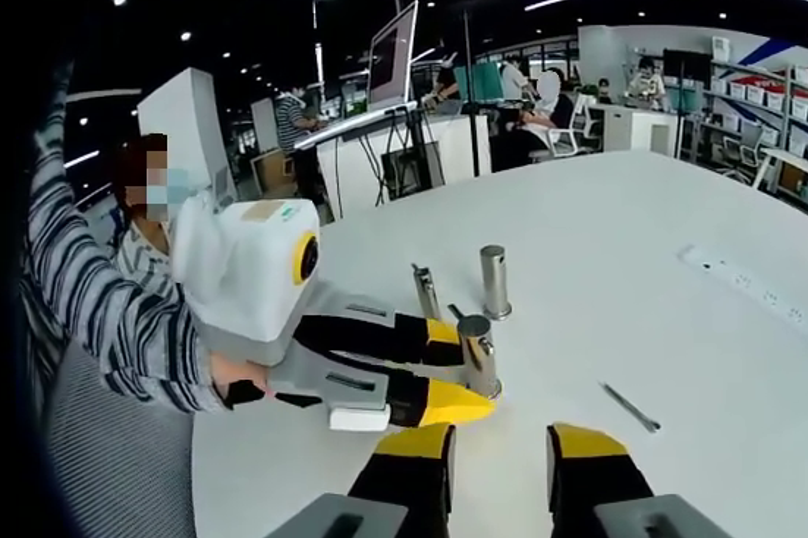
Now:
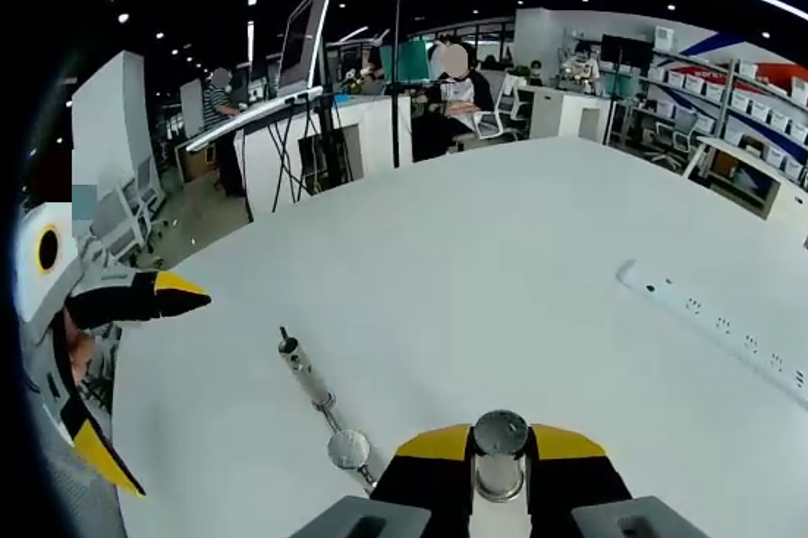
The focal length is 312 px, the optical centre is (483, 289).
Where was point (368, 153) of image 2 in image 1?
[448, 166]
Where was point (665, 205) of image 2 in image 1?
[724, 206]
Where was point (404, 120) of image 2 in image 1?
[482, 137]
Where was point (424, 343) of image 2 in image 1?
[522, 295]
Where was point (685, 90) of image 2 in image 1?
[748, 101]
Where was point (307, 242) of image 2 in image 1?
[414, 227]
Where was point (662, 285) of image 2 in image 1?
[717, 264]
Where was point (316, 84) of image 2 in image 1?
[410, 99]
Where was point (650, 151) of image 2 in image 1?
[720, 167]
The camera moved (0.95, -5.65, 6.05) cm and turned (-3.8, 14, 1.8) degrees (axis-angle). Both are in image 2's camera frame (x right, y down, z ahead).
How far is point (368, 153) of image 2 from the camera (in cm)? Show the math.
In image 1: (448, 166)
Lens distortion: too large to triangulate
Depth by eye ≈ 181.2 cm
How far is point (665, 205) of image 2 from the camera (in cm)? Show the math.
In image 1: (724, 206)
Lens distortion: too large to triangulate
Depth by eye ≈ 49.6 cm
